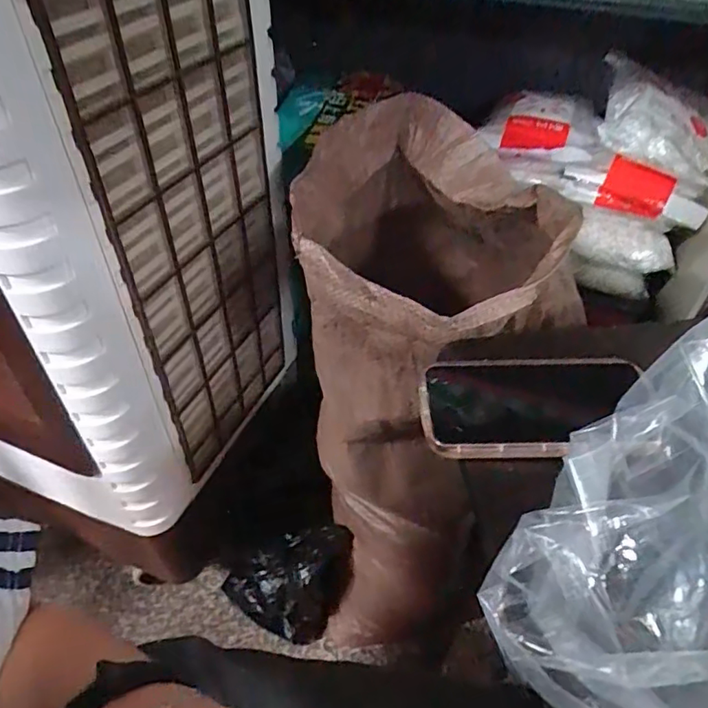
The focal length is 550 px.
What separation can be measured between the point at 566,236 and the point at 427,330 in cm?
14.2

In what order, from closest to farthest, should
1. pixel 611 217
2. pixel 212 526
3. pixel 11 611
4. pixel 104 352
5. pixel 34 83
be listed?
pixel 11 611 → pixel 34 83 → pixel 104 352 → pixel 611 217 → pixel 212 526

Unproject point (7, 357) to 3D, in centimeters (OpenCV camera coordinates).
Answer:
(-33.7, 0.4, 53.5)

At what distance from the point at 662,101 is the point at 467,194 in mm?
356

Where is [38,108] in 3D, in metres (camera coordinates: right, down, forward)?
(-0.228, -0.178, 0.398)

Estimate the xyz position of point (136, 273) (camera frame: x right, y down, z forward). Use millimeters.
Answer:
(-218, -81, 551)

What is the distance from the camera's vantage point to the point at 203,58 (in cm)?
55.3

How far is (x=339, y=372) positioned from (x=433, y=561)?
0.357 m

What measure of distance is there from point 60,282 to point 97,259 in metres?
0.038

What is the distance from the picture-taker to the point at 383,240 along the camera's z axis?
82.7cm

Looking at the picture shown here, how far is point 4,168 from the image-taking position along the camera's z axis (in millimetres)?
403

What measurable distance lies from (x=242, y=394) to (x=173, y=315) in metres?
0.239

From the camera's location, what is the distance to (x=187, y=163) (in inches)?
22.88

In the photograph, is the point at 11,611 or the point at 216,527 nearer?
the point at 11,611

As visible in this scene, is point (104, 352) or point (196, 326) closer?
point (104, 352)

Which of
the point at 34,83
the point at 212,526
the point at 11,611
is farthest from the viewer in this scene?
the point at 212,526

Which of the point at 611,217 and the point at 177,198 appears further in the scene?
the point at 611,217

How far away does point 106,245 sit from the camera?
50.0 cm

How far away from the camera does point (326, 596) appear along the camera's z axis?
0.885 meters

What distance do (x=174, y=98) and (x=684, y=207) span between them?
0.676 meters

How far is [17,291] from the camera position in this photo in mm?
468

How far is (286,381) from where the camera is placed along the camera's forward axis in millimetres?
1063

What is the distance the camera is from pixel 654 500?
10.37 inches
